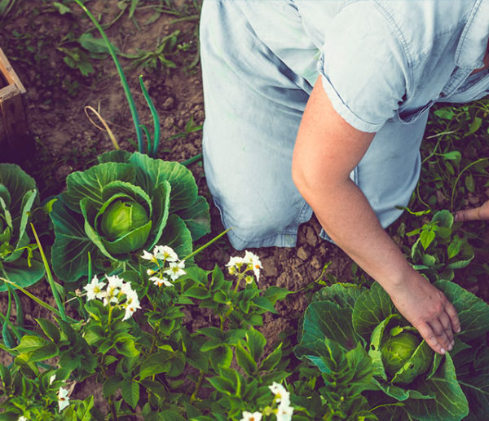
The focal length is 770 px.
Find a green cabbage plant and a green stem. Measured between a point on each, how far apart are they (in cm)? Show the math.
Green cabbage plant: pixel (125, 213), depth ≈ 166.7 cm
Green stem: pixel (50, 276), depth ≈ 150.7 cm
Gap across the image ≈ 17.5 cm
Depth gap = 166.7 - 150.7 = 16.0 cm
Distance = sqrt(gap across the image^2 + depth gap^2) = sqrt(17.5^2 + 16.0^2) = 23.7 cm
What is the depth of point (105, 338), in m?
1.318
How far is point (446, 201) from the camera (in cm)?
203.5
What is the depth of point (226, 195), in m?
1.865
